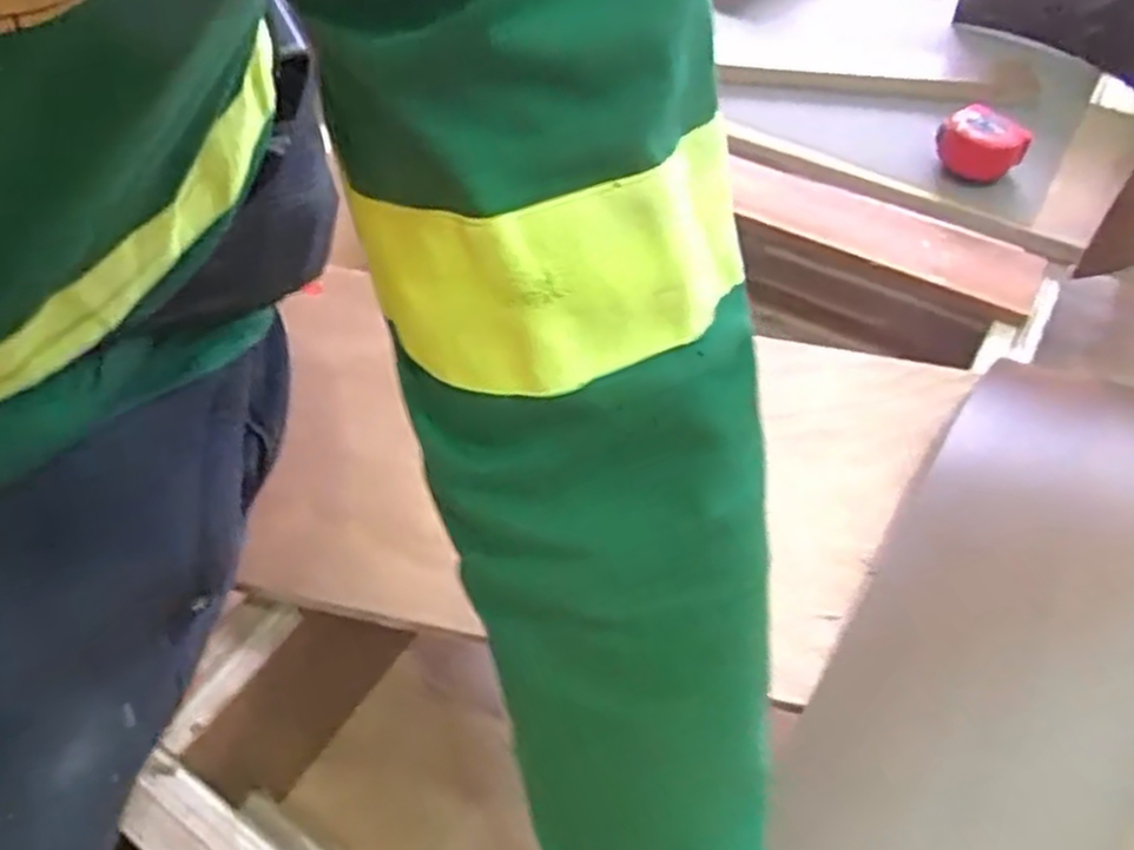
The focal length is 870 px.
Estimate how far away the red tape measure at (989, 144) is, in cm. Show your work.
Opposite edges: (935, 143), (1031, 143)
Actual size ≈ 8.4 cm
Size in the image = 1031 - 935 = 96 px
Distance = focal length * actual size / size in the image = 870 * 8.4 / 96 = 76.1 cm
